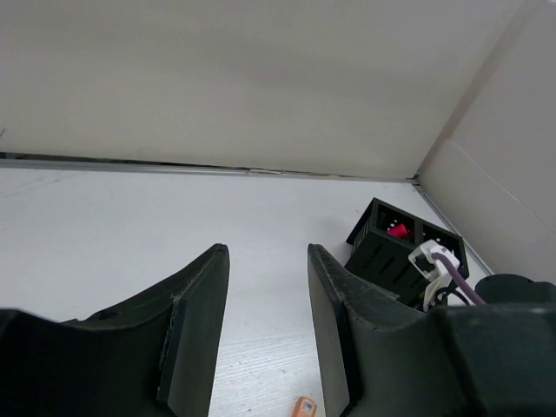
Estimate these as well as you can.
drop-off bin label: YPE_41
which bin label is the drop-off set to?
YPE_41
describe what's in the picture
Two dark gripper fingers reach over a white tabletop with a small orange item near the bottom, a black divided box with something red inside, and a white and purple item at the right, with pale panels behind.
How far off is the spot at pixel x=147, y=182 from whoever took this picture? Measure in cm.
68.0
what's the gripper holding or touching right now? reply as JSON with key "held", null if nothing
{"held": null}
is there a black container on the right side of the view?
Yes, there's a black box with compartments on the right.
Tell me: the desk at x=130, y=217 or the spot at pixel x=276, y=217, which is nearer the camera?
desk at x=130, y=217
